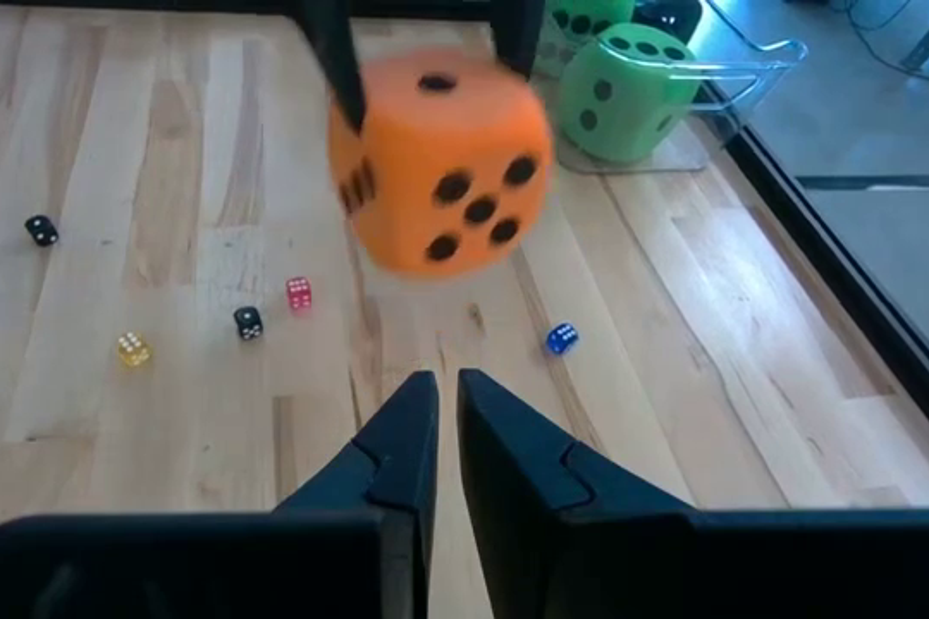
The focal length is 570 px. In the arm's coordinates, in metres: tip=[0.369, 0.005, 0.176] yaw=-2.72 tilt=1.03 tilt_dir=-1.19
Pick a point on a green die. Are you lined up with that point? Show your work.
Green die: pixel (623, 100)
Where the gripper would land if it went straight down: (399, 599)
Error right in the picture ≈ 0.155 m
Error up in the picture ≈ 0.315 m
Picture right, in the arm's axes = (cos(yaw), sin(yaw)) = (cos(-2.72), sin(-2.72)) = (-0.912, -0.409)
Picture up, in the arm's axes = (-sin(yaw), cos(yaw)) = (0.409, -0.912)
Move = error right × picture right + error up × picture up = 0.155 × (-0.912, -0.409) + 0.315 × (0.409, -0.912) = (-0.013, -0.351) m
Target = tip + move = (0.369, 0.005) + (-0.013, -0.351) = (0.356, -0.346) m
Distance to move = √((-0.013)² + (-0.351)²) = 0.351 m
Lined up (within 0.02 m)? 0.351 ≥ 0.02, so no
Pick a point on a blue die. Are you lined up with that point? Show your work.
Blue die: pixel (563, 337)
Where the gripper would land if it went straight down: (399, 599)
Error right in the picture ≈ 0.097 m
Error up in the picture ≈ 0.143 m
Picture right, in the arm's axes = (cos(yaw), sin(yaw)) = (cos(-2.72), sin(-2.72)) = (-0.912, -0.409)
Picture up, in the arm's axes = (-sin(yaw), cos(yaw)) = (0.409, -0.912)
Move = error right × picture right + error up × picture up = 0.097 × (-0.912, -0.409) + 0.143 × (0.409, -0.912) = (-0.030, -0.170) m
Target = tip + move = (0.369, 0.005) + (-0.030, -0.170) = (0.339, -0.165) m
Distance to move = √((-0.030)² + (-0.170)²) = 0.173 m
Lined up (within 0.02 m)? 0.173 ≥ 0.02, so no
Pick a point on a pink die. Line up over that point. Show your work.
Pink die: pixel (298, 291)
Where the gripper would land if it went straight down: (399, 599)
Error right in the picture ≈ -0.063 m
Error up in the picture ≈ 0.167 m
Picture right, in the arm's axes = (cos(yaw), sin(yaw)) = (cos(-2.72), sin(-2.72)) = (-0.912, -0.409)
Picture up, in the arm's axes = (-sin(yaw), cos(yaw)) = (0.409, -0.912)
Move = error right × picture right + error up × picture up = -0.063 × (-0.912, -0.409) + 0.167 × (0.409, -0.912) = (0.126, -0.127) m
Target = tip + move = (0.369, 0.005) + (0.126, -0.127) = (0.495, -0.122) m
Distance to move = √(0.126² + (-0.127)²) = 0.179 m
Lined up before the move (within 0.02 m)? 0.179 ≥ 0.02, so no
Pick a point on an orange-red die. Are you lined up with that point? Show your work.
Orange-red die: pixel (439, 174)
Where the gripper would land if it went straight down: (399, 599)
Error right in the picture ≈ 0.005 m
Error up in the picture ≈ 0.125 m
Picture right, in the arm's axes = (cos(yaw), sin(yaw)) = (cos(-2.72), sin(-2.72)) = (-0.912, -0.409)
Picture up, in the arm's axes = (-sin(yaw), cos(yaw)) = (0.409, -0.912)
Move = error right × picture right + error up × picture up = 0.005 × (-0.912, -0.409) + 0.125 × (0.409, -0.912) = (0.047, -0.116) m
Target = tip + move = (0.369, 0.005) + (0.047, -0.116) = (0.416, -0.111) m
Distance to move = √(0.047² + (-0.116)²) = 0.125 m
Lined up (within 0.02 m)? 0.125 ≥ 0.02, so no
